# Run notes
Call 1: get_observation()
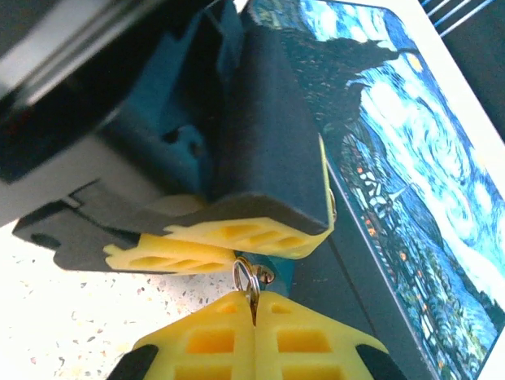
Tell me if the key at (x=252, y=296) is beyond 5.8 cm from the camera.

Yep.

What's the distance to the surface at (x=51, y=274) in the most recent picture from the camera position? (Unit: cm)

12.2 cm.

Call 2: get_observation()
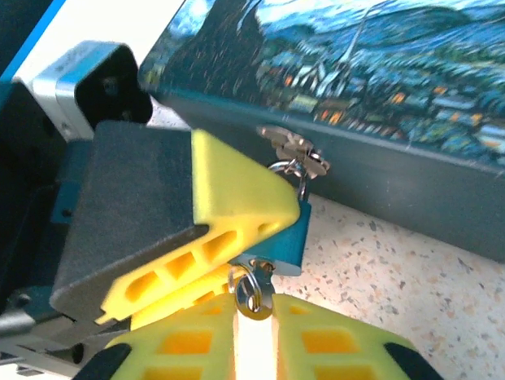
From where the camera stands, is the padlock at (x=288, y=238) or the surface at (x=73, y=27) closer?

The padlock at (x=288, y=238).

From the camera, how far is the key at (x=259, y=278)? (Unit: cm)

9.8 cm.

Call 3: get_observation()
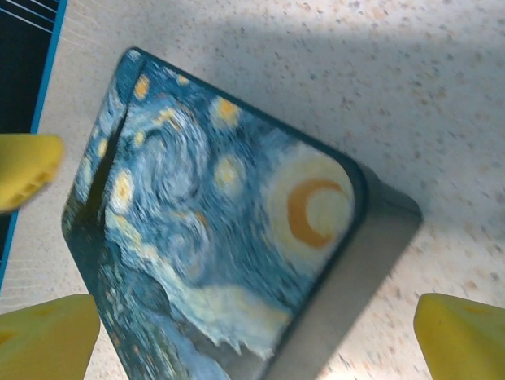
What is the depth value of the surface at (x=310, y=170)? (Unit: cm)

9.4 cm.

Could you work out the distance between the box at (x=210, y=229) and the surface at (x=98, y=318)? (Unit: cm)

4.5 cm.

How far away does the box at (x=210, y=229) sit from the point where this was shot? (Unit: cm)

11.8 cm.

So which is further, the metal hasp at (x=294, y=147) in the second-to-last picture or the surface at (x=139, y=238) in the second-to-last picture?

The metal hasp at (x=294, y=147) in the second-to-last picture.

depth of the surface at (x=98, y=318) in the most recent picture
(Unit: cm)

9.5 cm.

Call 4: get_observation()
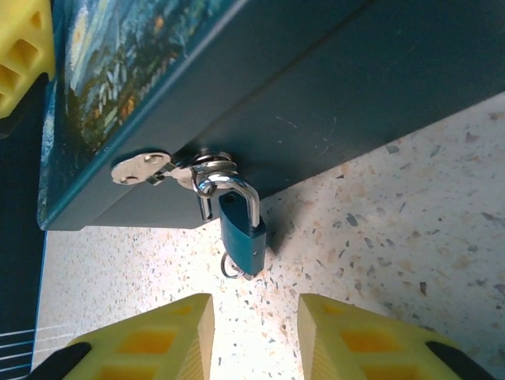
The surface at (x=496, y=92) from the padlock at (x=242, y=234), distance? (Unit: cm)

8.2 cm.

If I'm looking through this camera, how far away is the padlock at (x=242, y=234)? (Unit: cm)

11.1 cm.

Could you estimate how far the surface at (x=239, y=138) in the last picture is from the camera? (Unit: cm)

8.5 cm.

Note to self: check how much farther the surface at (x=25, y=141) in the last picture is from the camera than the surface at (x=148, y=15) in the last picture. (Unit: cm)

48.4 cm.

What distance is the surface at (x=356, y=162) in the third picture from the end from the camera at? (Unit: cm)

10.6 cm.

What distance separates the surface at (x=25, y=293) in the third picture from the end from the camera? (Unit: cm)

7.4 cm.

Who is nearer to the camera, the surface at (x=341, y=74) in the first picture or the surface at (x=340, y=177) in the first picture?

The surface at (x=340, y=177) in the first picture.

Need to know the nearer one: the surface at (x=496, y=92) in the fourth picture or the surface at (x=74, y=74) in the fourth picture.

The surface at (x=496, y=92) in the fourth picture.

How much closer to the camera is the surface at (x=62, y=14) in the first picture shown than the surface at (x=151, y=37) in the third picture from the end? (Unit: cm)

28.1 cm.

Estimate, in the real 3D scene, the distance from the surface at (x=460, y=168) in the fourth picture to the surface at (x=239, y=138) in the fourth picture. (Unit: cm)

6.0 cm.

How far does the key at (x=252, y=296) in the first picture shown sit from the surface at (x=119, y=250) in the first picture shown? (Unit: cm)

3.7 cm.

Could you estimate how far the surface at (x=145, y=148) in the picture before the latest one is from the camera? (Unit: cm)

15.4 cm.

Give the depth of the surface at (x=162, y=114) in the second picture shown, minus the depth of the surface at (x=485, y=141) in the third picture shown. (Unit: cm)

13.0 cm.

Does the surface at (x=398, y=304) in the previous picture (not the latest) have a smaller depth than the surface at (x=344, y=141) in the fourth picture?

Nope.

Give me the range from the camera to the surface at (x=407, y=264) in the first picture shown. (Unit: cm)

11.9 cm.

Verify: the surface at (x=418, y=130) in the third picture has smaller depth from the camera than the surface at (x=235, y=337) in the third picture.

Nope.

